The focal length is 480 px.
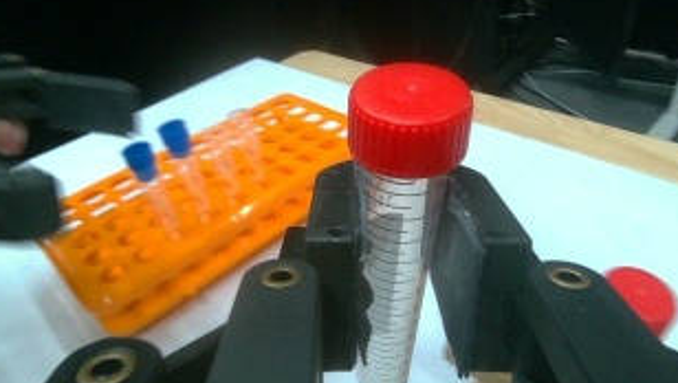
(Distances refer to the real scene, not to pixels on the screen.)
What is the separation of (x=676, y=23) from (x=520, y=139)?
5.877 feet

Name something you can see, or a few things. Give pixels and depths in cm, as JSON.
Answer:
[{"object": "red-capped tube", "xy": [401, 234], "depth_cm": 8.4}, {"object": "orange rack", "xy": [214, 234], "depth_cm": 30.9}]

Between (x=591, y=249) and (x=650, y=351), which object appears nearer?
(x=650, y=351)

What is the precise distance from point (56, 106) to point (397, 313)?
0.165m

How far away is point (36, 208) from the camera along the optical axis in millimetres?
150

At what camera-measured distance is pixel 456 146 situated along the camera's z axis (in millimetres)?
70

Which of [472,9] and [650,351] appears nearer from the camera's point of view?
[650,351]

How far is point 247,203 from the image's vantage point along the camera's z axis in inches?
12.93

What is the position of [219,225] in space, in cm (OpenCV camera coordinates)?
(-7.8, 2.2, 31.3)

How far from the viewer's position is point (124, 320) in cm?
29.0

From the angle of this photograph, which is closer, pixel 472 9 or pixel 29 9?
pixel 29 9

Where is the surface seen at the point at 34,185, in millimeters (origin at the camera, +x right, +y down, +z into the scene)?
(-94, -2, 148)

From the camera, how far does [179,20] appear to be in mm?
1239

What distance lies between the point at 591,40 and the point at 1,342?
1.880 meters

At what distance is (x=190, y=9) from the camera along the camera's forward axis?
1258 mm

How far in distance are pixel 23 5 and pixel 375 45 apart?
107.4cm

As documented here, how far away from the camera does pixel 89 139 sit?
1.715 ft

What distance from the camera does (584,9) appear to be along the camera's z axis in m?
1.714
